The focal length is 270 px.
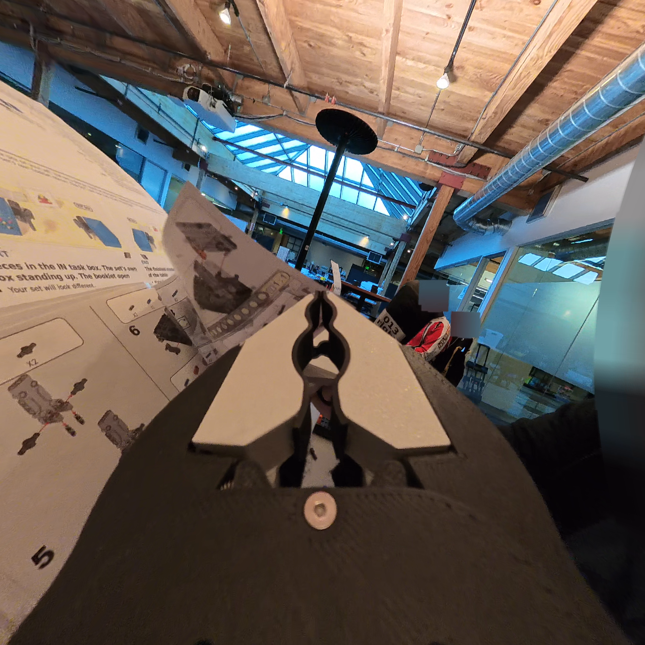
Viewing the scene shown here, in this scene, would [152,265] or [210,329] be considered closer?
[210,329]

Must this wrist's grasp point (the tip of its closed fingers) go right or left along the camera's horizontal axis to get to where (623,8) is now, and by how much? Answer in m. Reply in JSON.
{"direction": "right", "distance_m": 2.081}

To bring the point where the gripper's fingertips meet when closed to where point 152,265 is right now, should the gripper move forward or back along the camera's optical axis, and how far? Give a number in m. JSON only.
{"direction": "forward", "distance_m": 0.121}

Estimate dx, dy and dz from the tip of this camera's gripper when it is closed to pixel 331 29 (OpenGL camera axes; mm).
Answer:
(90, 3082, -2705)

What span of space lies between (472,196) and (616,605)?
4374 millimetres

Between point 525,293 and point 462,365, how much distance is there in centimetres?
196.2

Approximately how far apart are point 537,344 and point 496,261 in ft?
8.661

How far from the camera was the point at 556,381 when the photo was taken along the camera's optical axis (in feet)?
8.592

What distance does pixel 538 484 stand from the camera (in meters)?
0.414

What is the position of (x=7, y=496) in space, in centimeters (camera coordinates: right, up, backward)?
(-12.9, -7.1, -11.1)

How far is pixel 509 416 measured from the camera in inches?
131.24

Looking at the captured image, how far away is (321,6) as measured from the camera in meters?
2.645

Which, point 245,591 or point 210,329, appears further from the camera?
point 210,329

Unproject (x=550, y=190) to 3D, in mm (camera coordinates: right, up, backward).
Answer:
(3030, 1750, -3592)

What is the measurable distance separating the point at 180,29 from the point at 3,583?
18.376 feet

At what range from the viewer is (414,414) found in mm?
71

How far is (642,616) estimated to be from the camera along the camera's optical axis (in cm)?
27.2

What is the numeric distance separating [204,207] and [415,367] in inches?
4.30

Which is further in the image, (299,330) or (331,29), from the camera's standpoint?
(331,29)

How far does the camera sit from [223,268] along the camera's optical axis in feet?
0.460

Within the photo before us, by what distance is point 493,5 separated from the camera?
6.983 ft

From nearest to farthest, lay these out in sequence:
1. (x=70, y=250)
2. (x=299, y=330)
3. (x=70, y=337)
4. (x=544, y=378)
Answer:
1. (x=299, y=330)
2. (x=70, y=337)
3. (x=70, y=250)
4. (x=544, y=378)

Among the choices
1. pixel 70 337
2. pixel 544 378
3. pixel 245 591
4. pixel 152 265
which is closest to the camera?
pixel 245 591

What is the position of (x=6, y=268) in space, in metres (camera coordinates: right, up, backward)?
(-0.166, 0.028, -0.142)

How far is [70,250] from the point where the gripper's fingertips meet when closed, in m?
0.180

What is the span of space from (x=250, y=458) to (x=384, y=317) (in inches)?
10.52

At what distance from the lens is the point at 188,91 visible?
370.9 centimetres
